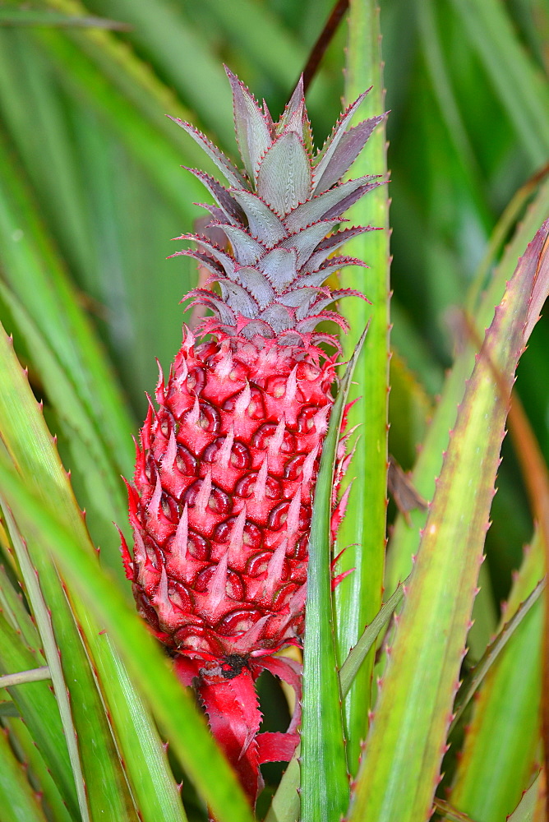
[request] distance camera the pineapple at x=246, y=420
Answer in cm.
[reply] 36.9
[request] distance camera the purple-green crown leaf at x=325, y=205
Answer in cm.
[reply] 37.8
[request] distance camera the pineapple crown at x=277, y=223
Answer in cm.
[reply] 37.2
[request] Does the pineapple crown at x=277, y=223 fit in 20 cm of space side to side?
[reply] Yes
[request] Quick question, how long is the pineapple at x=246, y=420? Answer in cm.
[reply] 30.5
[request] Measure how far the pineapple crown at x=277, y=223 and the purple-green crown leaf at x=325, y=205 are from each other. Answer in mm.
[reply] 23
